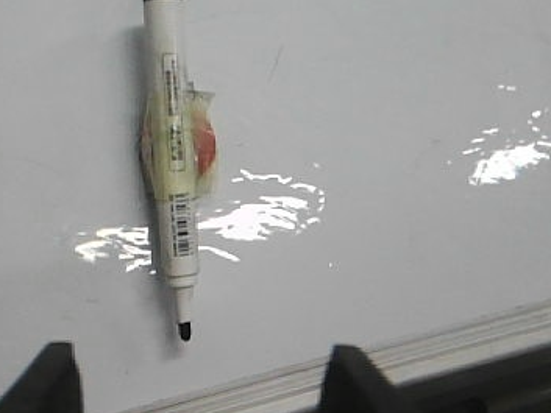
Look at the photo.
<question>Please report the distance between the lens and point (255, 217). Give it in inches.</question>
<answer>Around 12.6 in</answer>
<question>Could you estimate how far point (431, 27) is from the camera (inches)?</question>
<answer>Around 13.5 in</answer>
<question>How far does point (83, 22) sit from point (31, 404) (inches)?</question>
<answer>Around 9.2 in</answer>
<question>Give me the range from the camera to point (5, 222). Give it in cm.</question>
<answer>Around 28.9 cm</answer>
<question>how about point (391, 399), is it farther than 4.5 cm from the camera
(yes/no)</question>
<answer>Yes</answer>
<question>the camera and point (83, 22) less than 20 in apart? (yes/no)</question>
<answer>Yes</answer>
